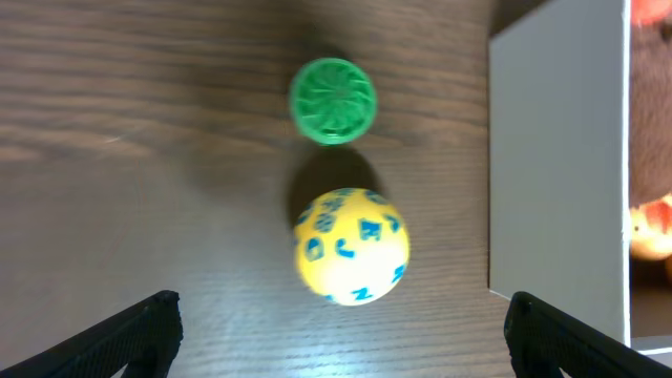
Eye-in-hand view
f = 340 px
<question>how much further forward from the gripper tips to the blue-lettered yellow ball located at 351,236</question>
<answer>2.8 inches</answer>
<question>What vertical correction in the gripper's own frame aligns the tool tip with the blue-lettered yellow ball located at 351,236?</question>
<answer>0.9 inches down</answer>
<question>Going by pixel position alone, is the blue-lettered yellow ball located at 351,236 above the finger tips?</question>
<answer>yes</answer>
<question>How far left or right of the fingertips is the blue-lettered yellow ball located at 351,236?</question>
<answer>0.3 inches right</answer>
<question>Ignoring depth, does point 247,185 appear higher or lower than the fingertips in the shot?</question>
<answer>higher</answer>
